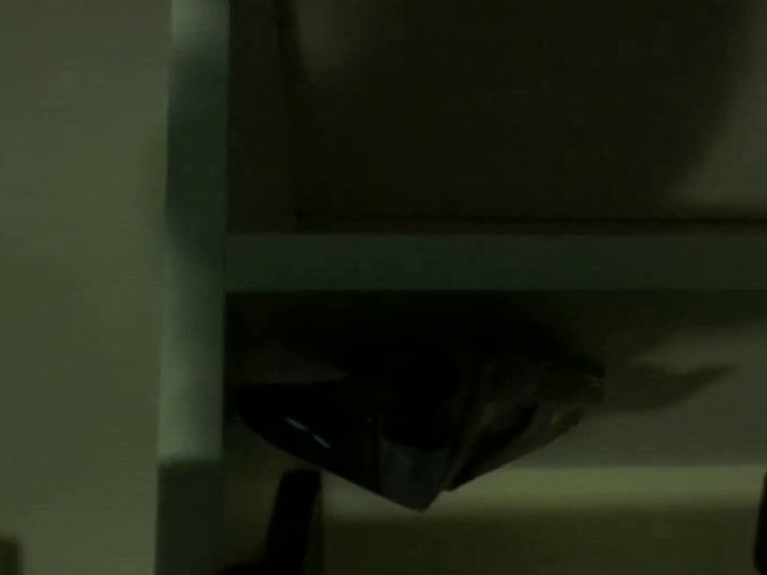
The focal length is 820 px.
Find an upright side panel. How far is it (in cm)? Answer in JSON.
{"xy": [193, 320], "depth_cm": 17.2}
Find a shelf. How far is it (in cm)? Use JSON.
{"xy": [676, 261], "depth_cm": 17.8}
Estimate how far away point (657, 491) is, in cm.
55.6
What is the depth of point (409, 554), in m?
0.54
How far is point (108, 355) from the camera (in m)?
0.56
